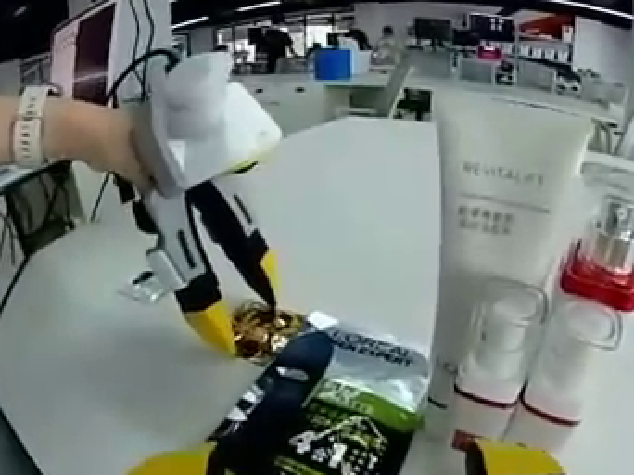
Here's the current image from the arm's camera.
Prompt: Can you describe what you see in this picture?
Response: A hand-held gripper with yellow tips reaches toward a shiny gold item beside a green and black L'Oreal packet on a white table, with white cosmetic containers on the right and an office in the background.

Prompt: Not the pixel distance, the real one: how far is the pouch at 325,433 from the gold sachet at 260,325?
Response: ~12.1 cm.

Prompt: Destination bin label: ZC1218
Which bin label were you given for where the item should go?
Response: The item should go to the bin labelled ZC1218.

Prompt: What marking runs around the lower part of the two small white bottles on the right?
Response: A red band

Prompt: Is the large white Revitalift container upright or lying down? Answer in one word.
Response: Upright

